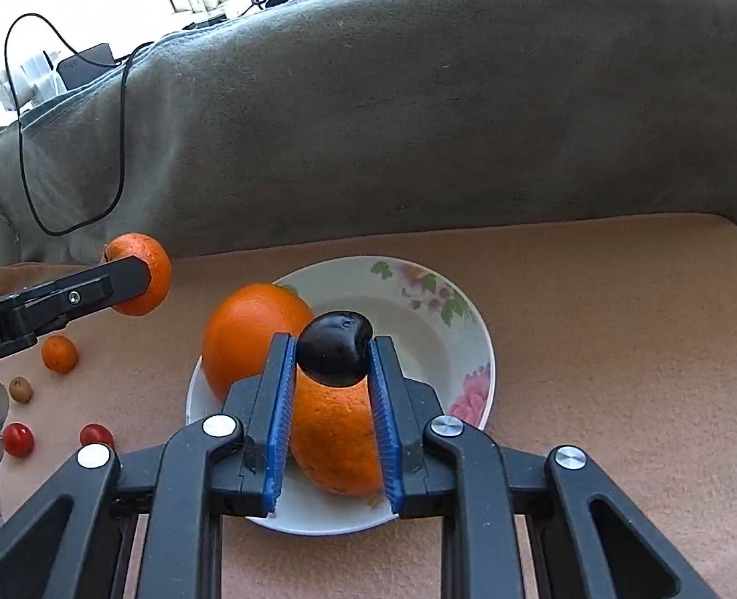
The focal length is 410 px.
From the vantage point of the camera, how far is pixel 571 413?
200 millimetres

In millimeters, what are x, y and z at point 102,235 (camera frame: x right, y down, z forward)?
(-270, -58, 352)

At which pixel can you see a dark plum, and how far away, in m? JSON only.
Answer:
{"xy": [335, 346], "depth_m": 0.117}

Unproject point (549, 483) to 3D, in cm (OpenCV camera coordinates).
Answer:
(3.5, 3.6, 6.9)

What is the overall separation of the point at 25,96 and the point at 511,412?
0.484m

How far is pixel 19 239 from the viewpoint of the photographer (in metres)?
0.403

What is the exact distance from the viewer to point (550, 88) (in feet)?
0.647

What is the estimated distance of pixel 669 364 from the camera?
195 mm

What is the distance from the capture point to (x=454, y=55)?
0.193 m

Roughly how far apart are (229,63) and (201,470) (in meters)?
0.231

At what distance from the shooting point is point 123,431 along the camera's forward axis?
0.837 feet

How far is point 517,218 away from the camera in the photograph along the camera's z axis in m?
0.279

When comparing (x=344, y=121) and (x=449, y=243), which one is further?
(x=449, y=243)

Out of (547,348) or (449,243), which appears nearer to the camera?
(547,348)

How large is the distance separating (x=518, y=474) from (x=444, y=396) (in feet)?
0.461

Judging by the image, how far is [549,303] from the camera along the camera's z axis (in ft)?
0.801

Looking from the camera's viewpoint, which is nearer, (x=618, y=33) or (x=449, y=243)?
(x=618, y=33)

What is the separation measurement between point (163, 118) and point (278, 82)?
0.097 meters
